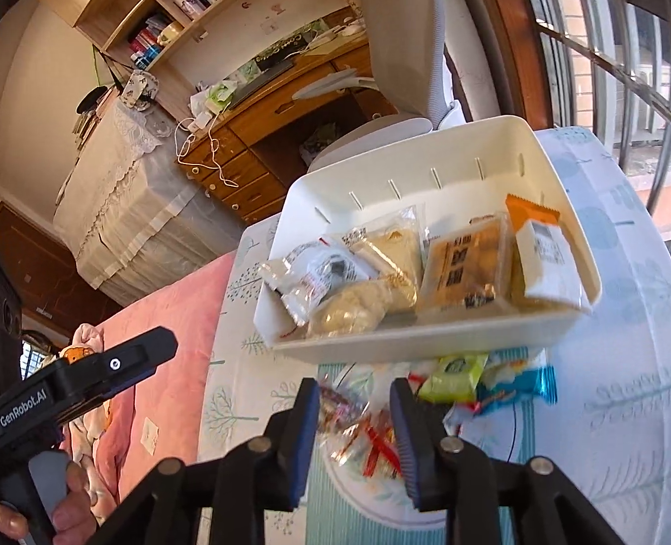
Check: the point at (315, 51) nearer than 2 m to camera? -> Yes.
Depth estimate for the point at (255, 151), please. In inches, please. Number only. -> 47.8
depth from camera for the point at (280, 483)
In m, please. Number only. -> 0.062
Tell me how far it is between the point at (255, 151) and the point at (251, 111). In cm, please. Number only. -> 20.7
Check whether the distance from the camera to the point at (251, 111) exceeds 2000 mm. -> No.
